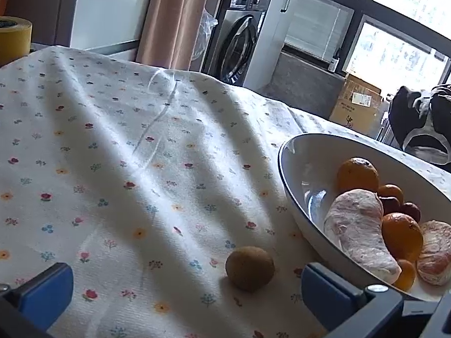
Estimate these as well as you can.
- line length the white bowl near (310,160) to the orange near (355,173): 0.04 m
- breadth of the small brown round fruit near (249,265): 0.03 m
- depth at the orange near (355,173): 0.30 m
- distance the cloth near (131,173) to the small brown round fruit near (249,265): 0.10 m
